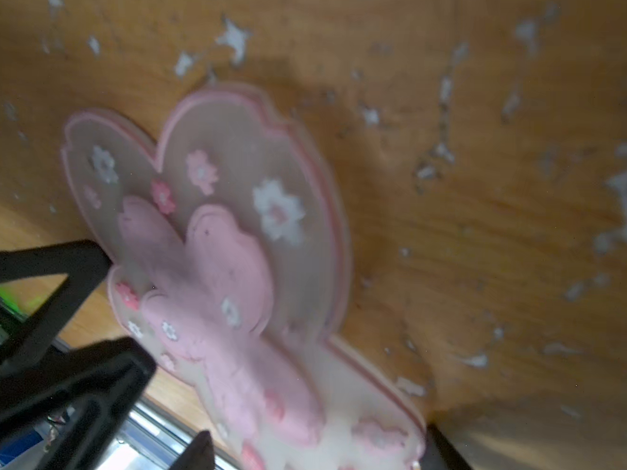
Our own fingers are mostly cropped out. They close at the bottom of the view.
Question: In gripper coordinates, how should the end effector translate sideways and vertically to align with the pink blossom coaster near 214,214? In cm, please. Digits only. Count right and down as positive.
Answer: -2.6, -6.1

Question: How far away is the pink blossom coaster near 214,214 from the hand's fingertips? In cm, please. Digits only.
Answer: 7.0

